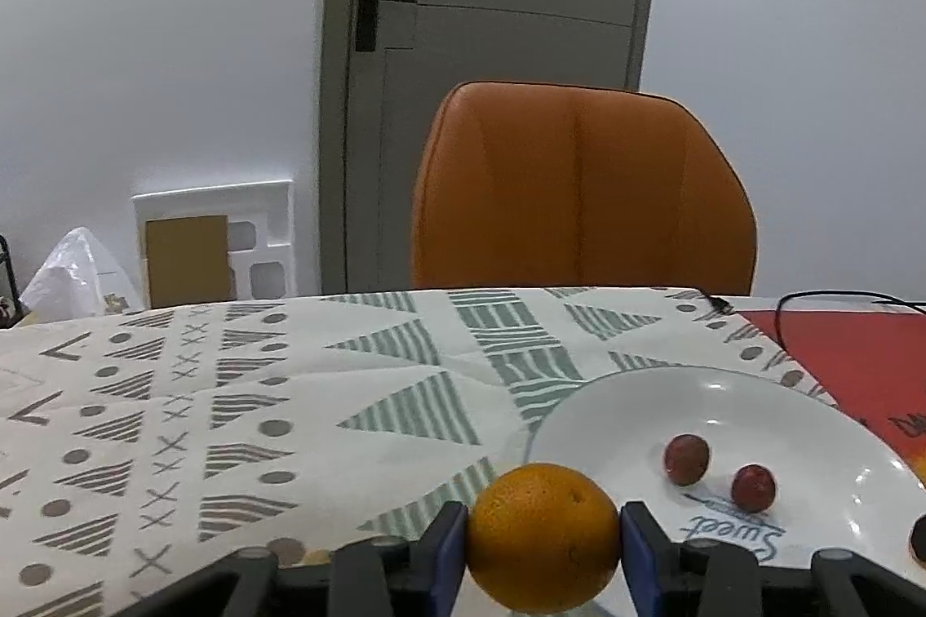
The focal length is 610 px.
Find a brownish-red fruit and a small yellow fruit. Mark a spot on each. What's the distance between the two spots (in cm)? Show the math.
Brownish-red fruit: pixel (686, 458), depth ≈ 29.2 cm
Small yellow fruit: pixel (542, 527), depth ≈ 12.3 cm
Gap across the image ≈ 7.0 cm
Depth gap = 29.2 − 12.3 = 16.9 cm
Distance = √(gap across the image² + depth gap²) = √(7.0² + 16.9²) = 18.3 cm
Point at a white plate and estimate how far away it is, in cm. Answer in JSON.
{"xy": [849, 490], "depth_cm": 28.6}
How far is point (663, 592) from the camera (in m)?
0.097
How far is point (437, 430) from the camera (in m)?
0.319
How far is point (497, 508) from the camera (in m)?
0.127
